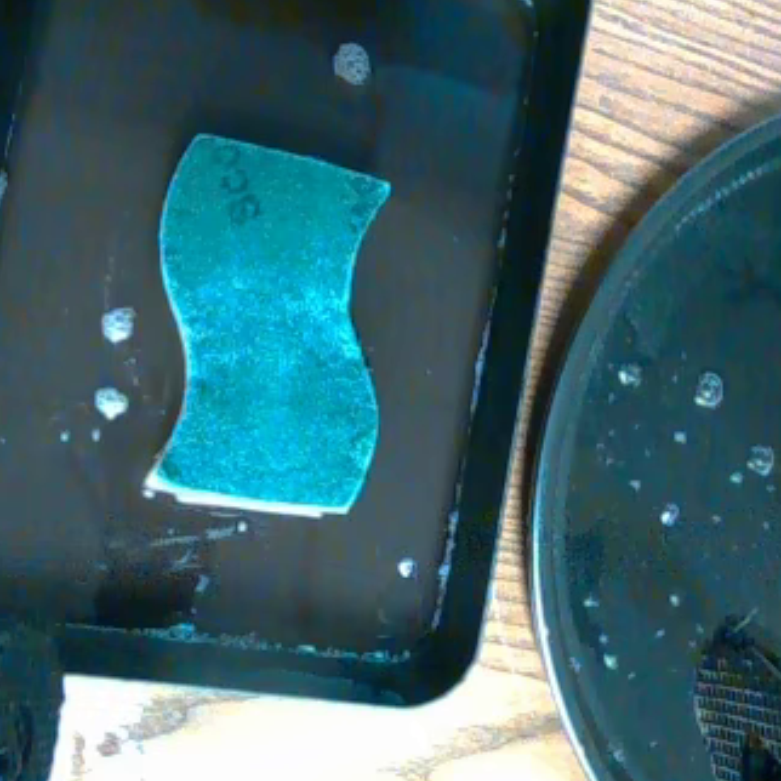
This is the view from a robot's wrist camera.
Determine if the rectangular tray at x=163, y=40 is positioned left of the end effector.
Yep.
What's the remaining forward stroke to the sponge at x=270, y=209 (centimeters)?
20.7 centimeters.
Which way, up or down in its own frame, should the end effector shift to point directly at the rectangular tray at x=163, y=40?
Up.
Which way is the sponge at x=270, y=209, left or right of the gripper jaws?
Left.
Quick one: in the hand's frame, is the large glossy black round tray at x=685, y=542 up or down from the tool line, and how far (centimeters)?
12.9 centimeters down.
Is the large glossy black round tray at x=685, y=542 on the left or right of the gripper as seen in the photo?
Right.
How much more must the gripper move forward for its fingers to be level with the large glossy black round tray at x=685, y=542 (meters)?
0.187 meters.
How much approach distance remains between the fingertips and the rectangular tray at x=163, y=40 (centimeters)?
22.7 centimeters.
